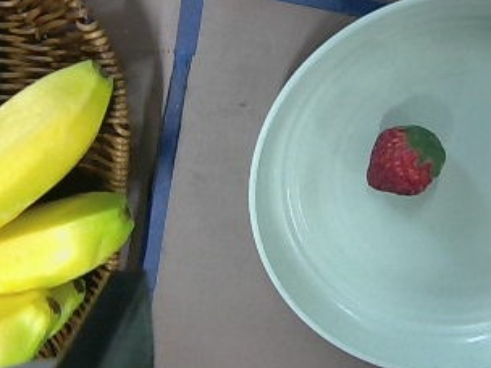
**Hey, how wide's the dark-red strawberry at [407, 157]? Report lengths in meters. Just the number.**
0.031

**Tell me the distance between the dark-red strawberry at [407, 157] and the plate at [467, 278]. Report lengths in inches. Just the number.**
3.4

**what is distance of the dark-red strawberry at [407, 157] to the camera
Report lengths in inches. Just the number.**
12.9

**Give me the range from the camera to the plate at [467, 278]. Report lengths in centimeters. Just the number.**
37.5

